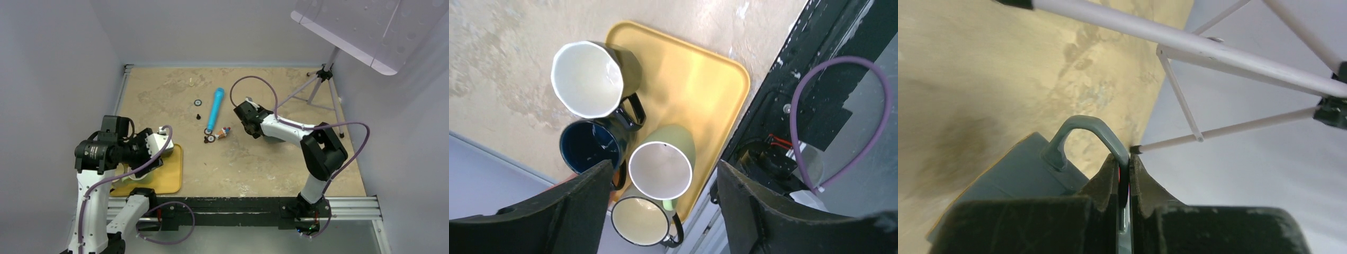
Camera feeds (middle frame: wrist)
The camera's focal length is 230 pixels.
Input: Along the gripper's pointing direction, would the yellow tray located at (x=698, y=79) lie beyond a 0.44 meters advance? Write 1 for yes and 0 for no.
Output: 0
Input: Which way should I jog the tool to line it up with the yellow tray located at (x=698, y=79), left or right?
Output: Right.
